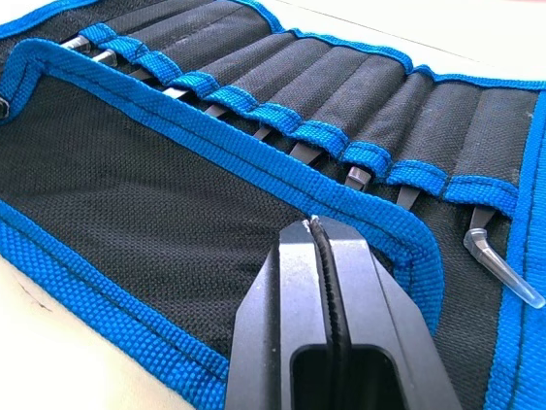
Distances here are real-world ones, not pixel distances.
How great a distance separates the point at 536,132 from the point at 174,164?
0.132 meters

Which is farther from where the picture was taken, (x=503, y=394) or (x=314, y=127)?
(x=314, y=127)

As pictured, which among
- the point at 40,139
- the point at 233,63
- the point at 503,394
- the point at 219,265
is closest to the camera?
the point at 503,394

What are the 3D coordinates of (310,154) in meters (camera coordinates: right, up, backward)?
(0.013, 0.017, -0.128)

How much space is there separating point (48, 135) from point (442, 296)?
13.0 cm

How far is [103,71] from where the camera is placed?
0.444 feet

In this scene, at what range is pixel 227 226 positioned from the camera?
0.108 meters

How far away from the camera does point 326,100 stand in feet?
0.493

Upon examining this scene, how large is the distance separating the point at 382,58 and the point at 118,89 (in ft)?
0.398

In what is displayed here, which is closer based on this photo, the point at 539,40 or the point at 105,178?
the point at 105,178

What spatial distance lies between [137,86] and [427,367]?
0.401 ft

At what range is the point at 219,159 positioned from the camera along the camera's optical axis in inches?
4.83

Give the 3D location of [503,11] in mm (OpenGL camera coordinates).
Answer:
(173, 145, -282)

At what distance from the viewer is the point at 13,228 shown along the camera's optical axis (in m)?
0.102

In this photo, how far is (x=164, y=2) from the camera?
19.6 centimetres

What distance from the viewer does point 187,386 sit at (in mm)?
79

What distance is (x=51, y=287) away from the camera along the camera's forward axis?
92mm

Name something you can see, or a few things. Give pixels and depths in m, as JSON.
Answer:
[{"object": "slim dark metal tweezers", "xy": [362, 177], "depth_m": 0.121}]
